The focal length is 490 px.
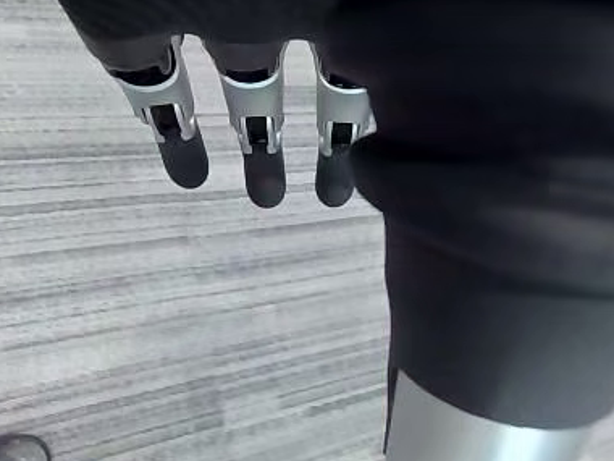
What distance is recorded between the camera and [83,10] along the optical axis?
0.081m

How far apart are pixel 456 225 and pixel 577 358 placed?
0.96 inches

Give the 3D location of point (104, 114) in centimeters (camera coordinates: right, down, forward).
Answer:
(-23.3, -13.3, 60.4)

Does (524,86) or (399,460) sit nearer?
(524,86)

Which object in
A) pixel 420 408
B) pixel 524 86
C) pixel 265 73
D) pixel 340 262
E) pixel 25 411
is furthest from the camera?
pixel 340 262

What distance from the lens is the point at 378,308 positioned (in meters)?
0.667

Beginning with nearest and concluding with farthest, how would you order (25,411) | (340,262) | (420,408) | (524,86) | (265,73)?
(524,86), (420,408), (265,73), (25,411), (340,262)

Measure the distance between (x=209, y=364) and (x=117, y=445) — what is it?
0.415 feet

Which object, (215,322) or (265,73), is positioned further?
(215,322)

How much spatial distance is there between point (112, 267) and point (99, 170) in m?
0.113

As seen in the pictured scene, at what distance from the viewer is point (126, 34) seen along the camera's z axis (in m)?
0.083

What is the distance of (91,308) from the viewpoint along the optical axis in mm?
561

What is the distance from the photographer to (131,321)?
571 mm

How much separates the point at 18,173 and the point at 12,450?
0.950 feet

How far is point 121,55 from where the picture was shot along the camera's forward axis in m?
0.112

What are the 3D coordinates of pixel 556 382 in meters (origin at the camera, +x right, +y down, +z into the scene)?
(0.035, 0.021, 0.063)

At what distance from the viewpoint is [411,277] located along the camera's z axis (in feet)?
0.239

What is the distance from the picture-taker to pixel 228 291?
1.999ft

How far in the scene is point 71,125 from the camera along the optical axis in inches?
23.26

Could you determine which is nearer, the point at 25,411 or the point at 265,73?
the point at 265,73

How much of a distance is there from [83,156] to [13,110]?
8.1cm

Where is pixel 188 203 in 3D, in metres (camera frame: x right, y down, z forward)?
(-0.144, -0.032, 0.615)
